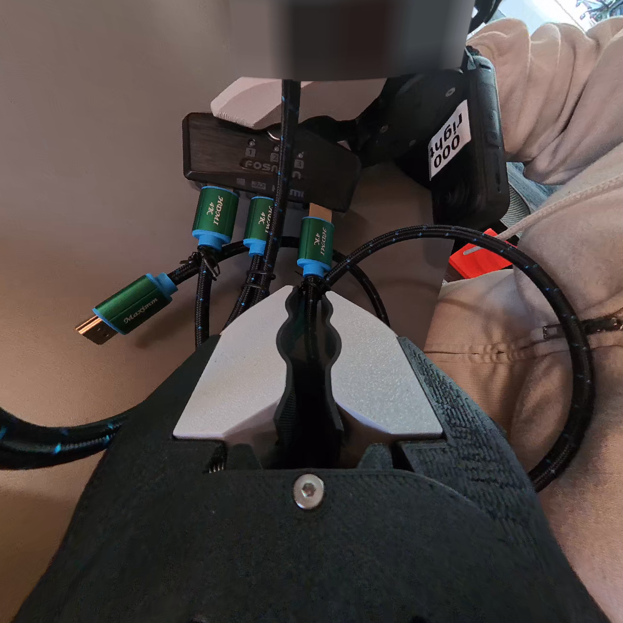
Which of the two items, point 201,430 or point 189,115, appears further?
point 189,115

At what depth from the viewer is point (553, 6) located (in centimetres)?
329.5

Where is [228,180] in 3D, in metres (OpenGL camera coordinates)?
(-0.043, 0.068, -0.136)

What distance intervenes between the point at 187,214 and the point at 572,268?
25.3 cm

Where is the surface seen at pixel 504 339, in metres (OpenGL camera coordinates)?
(0.147, -0.022, -0.198)

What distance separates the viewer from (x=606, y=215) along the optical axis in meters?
0.16

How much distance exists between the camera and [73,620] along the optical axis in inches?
1.43

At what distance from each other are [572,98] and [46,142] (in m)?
0.41

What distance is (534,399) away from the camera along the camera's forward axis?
166 millimetres

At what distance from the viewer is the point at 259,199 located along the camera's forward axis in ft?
0.46

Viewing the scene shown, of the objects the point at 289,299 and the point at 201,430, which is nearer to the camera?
the point at 201,430

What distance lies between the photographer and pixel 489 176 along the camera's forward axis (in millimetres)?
154

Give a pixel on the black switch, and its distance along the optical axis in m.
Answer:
(269, 162), 0.139 m

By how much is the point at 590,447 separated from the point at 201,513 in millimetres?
187

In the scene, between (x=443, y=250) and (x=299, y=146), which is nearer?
(x=299, y=146)

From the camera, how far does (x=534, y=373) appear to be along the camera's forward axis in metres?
0.17

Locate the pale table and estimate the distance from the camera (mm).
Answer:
(84, 202), 153 mm

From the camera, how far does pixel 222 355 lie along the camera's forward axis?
0.09 meters

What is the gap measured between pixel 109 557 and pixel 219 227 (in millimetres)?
125
